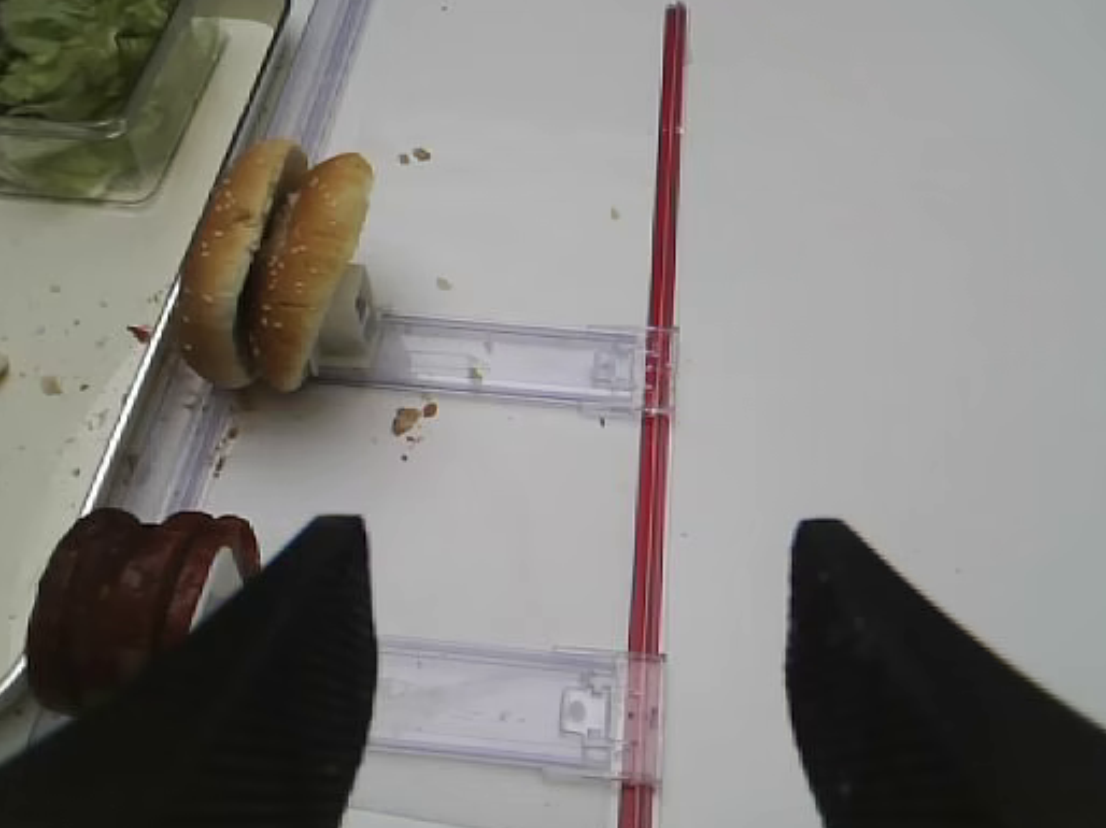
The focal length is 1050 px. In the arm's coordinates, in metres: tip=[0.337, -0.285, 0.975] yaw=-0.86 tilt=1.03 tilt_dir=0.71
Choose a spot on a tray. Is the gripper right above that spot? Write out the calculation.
Tray: at (52, 282)
Where the gripper would land: below the image
Error right in the image: about -0.208 m
Error up in the image: about 0.218 m
Image right, in the arm's axes = (cos(yaw), sin(yaw)) = (cos(-0.86), sin(-0.86)) = (0.652, -0.758)
Image up, in the arm's axes = (-sin(yaw), cos(yaw)) = (0.758, 0.652)
Move = error right * image right + error up * image up = -0.208 * (0.652, -0.758) + 0.218 * (0.758, 0.652) = (0.030, 0.300) m
New position = tip + move = (0.337, -0.285) + (0.030, 0.300) = (0.367, 0.015) m
Length of the move = sqrt(0.030^2 + 0.300^2) = 0.301 m
Lined up (within 0.02 m)? 0.301 >= 0.02, so no
